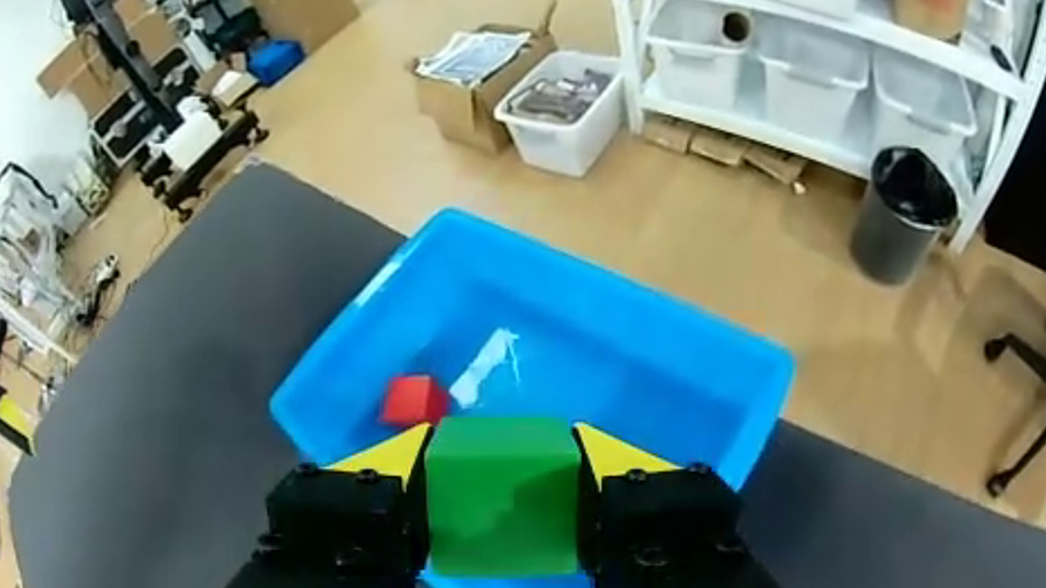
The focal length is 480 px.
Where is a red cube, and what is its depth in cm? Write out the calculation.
Pixel: (411, 400)
Edge pixels: (382, 401), (450, 401)
Size in the image = 450 - 382 = 68 px
Physical size ≈ 4.1 cm
Distance from the camera = focal length × physical size / size in the image = 480 × 4.1 / 68 = 28.9 cm
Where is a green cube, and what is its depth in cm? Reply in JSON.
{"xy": [501, 497], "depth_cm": 9.6}
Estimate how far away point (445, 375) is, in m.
0.30
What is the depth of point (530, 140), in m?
1.42
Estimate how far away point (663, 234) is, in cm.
123.4
